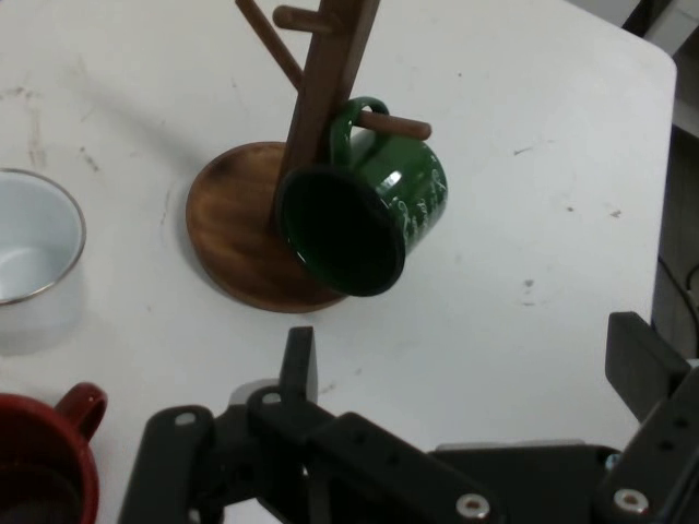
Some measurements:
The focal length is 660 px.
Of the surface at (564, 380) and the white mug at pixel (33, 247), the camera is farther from the surface at (564, 380).
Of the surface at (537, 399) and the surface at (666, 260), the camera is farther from the surface at (666, 260).
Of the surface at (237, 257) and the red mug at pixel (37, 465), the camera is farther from the surface at (237, 257).
